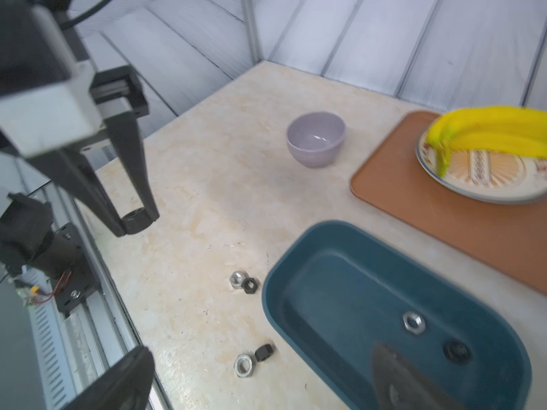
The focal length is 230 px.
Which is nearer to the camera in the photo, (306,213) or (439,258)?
(439,258)

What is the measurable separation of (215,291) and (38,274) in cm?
36.5

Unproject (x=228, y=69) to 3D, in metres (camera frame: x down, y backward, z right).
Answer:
(-0.420, -0.790, -0.152)

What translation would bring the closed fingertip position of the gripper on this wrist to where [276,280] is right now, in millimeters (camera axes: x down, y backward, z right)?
(39, -212, 7)

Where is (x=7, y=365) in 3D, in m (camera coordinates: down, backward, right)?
(0.234, -0.326, -0.417)

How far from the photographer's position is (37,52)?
0.084 meters

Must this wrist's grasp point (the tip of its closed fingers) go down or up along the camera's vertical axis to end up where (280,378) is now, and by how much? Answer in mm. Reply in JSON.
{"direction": "down", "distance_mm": 145}

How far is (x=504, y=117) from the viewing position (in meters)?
0.372

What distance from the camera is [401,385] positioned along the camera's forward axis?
0.237 ft

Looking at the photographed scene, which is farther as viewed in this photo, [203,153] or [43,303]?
[203,153]

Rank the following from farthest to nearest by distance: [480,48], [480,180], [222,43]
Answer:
[222,43]
[480,48]
[480,180]

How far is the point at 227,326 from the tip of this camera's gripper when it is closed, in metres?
0.258

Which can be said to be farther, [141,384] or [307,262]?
[307,262]

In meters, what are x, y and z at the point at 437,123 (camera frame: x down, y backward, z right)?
(-0.127, -0.406, 0.274)

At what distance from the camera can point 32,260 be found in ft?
1.138

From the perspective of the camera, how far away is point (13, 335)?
35.2 centimetres

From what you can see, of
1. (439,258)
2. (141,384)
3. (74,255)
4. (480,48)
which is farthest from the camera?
(480,48)

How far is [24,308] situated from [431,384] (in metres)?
0.593

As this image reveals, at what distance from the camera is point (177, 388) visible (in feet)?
0.928

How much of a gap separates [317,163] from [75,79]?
39.5cm

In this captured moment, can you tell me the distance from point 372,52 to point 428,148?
302 millimetres

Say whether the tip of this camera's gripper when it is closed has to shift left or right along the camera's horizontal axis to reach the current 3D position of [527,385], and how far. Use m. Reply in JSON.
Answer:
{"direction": "right", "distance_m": 0.220}

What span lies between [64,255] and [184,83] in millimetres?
539

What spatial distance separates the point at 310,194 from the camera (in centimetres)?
42.9

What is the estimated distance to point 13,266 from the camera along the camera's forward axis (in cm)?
33.4

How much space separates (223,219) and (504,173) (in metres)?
0.458

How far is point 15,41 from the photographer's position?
81mm
